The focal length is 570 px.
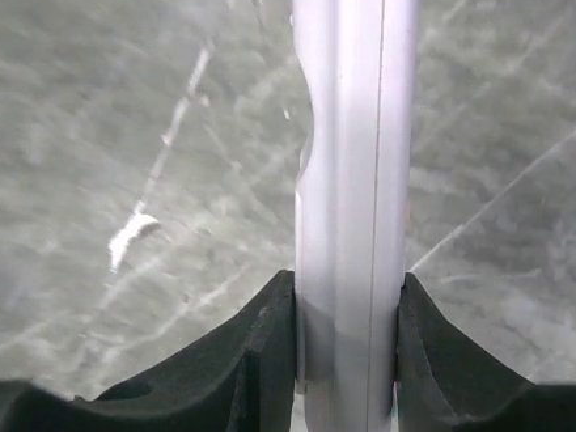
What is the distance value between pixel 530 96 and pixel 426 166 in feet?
0.179

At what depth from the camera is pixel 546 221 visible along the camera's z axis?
0.790 ft

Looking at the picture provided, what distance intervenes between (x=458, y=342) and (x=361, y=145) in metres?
0.038

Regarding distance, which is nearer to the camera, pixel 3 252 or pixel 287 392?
pixel 287 392

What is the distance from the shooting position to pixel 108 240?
28.0 cm

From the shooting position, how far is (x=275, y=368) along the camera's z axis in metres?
0.101

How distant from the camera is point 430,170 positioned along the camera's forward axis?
0.247m

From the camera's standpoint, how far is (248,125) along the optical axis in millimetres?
258

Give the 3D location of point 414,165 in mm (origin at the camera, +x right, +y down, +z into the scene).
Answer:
(56, -22, 248)

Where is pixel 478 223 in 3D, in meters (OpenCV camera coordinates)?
(0.086, 0.003, 0.246)

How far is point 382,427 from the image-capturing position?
126 mm

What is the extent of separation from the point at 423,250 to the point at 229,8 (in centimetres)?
13.7

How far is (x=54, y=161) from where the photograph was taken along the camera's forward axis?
0.913ft

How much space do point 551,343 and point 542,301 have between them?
21 mm

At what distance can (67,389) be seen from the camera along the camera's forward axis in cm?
29.9

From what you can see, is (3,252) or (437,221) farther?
(3,252)

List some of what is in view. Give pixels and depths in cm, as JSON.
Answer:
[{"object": "white remote control", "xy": [355, 148], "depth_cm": 10.1}]

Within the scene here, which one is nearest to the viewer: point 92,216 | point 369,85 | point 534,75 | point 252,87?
point 369,85
